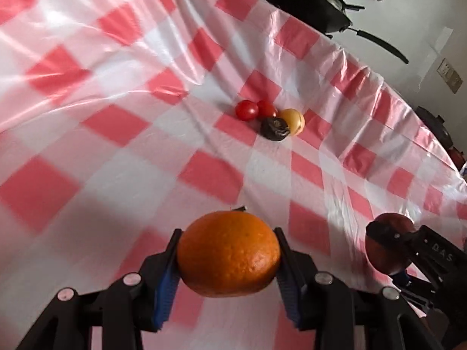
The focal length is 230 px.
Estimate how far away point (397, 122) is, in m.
0.335
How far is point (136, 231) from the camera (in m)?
0.149
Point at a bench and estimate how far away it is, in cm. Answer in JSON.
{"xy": [86, 140], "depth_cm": 18.0}
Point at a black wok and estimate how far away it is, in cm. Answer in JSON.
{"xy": [302, 0], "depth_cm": 44.5}
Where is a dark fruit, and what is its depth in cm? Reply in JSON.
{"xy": [274, 129], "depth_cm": 31.8}
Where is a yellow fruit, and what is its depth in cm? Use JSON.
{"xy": [293, 120], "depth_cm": 34.0}
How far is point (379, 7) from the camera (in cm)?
60.4
